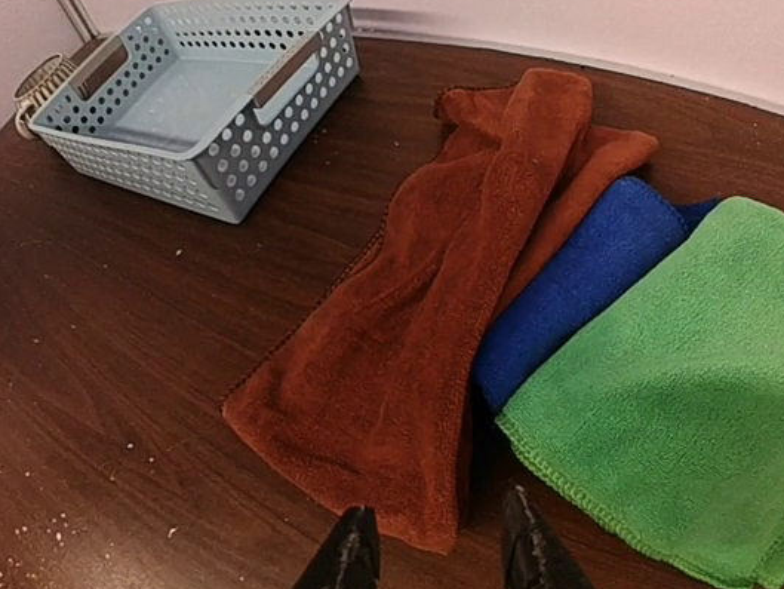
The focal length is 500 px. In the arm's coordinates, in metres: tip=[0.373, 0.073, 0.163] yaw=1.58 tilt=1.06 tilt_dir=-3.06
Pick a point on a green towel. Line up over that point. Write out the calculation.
Green towel: at (716, 417)
Spot straight below the gripper: (481, 558)
Offset right in the image: about 0.097 m
Offset up in the image: about 0.039 m
Image right, in the arm's axes = (cos(yaw), sin(yaw)) = (cos(1.58), sin(1.58)) = (-0.009, 1.000)
Image up, in the arm's axes = (-sin(yaw), cos(yaw)) = (-1.000, -0.009)
Move = offset right * image right + offset up * image up = 0.097 * (-0.009, 1.000) + 0.039 * (-1.000, -0.009) = (-0.040, 0.097) m
Goal = tip + move = (0.373, 0.073) + (-0.040, 0.097) = (0.333, 0.170) m
Distance to move = sqrt((-0.040)^2 + 0.097^2) = 0.105 m
Lined up before moving (within 0.02 m)? 0.105 >= 0.02, so no
